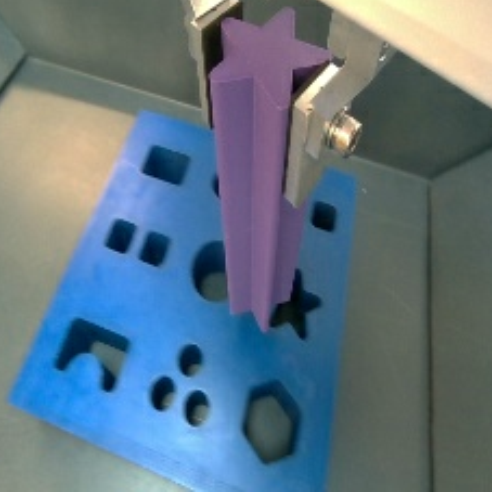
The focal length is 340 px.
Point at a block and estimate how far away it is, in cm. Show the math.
Location: (137, 352)
Opposite edges: (68, 266), (338, 355)
Span in pixels = √((338 − 68)² + (355 − 266)²) = 284 px
True span ≈ 23.0 cm
Depth = focal length × true span ÷ span in pixels = 340 × 23.0 ÷ 284 = 27.5 cm
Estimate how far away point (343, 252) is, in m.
0.300
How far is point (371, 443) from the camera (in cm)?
28.4
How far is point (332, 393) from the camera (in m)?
0.253
